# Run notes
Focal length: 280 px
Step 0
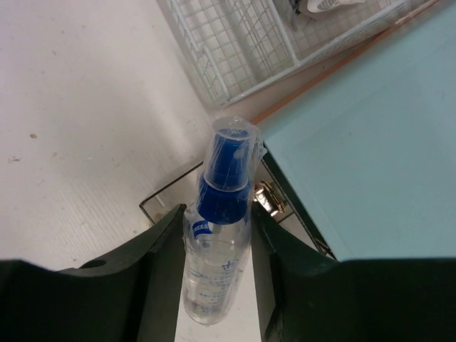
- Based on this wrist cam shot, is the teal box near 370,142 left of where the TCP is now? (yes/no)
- no
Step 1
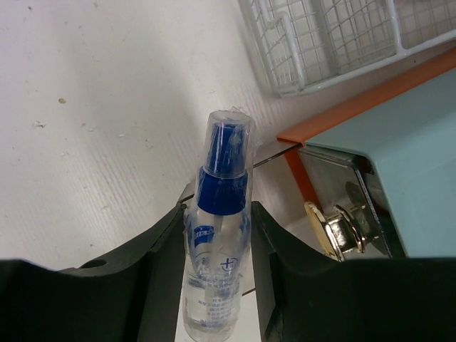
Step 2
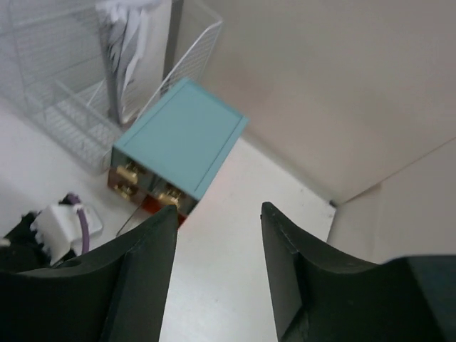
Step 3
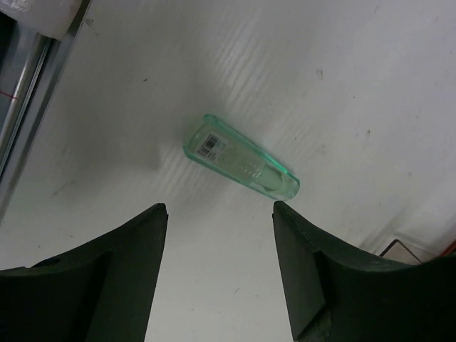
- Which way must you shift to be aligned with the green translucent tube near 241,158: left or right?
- right
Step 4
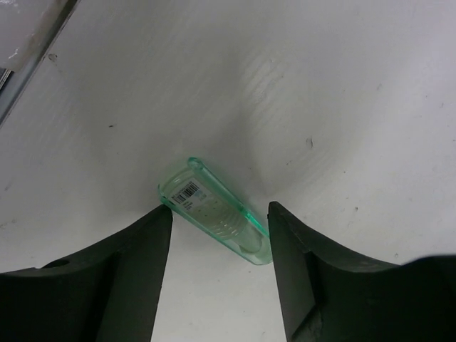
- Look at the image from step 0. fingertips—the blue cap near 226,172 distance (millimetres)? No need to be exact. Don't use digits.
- thirty-eight millimetres
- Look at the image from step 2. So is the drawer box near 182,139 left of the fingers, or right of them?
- left
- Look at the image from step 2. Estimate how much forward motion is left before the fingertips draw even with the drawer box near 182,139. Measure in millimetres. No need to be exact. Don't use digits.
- two hundred eighty millimetres
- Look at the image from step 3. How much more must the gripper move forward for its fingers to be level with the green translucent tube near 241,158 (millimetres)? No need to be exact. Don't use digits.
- thirty-four millimetres
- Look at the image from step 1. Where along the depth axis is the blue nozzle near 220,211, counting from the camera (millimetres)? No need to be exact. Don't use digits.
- one hundred twenty-two millimetres
